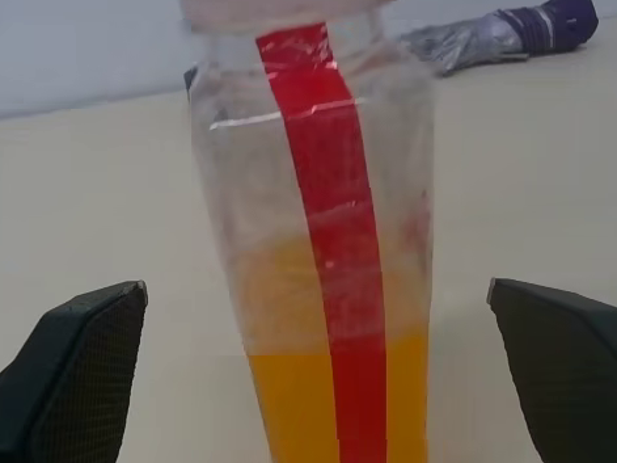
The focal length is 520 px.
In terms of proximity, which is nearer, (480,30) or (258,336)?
(258,336)

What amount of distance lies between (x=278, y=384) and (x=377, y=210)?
0.05m

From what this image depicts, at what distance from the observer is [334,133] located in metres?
0.09

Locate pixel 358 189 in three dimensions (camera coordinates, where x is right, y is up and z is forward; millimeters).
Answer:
(9, 8, 99)

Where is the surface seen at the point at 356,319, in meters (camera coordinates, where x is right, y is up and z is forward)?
(0.010, -0.018, 0.109)

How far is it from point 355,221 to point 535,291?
0.03m

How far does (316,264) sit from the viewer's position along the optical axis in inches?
4.06

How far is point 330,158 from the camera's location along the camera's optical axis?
9.5cm

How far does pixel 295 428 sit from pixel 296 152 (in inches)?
2.61

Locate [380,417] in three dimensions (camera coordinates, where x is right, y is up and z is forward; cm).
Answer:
(1.7, -4.4, 12.2)

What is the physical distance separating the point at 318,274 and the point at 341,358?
0.069 feet

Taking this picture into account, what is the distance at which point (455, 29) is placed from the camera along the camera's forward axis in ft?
1.68

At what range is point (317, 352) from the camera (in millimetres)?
111

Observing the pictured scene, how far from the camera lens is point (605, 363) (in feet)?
0.23

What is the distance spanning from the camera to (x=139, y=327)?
0.10 m

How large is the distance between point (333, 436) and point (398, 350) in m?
0.03

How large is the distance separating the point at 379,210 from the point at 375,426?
0.06 metres

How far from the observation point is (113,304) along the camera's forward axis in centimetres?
8.3

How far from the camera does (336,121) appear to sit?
0.09m

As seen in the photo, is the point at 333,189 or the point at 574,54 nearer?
the point at 333,189

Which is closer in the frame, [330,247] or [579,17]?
[330,247]
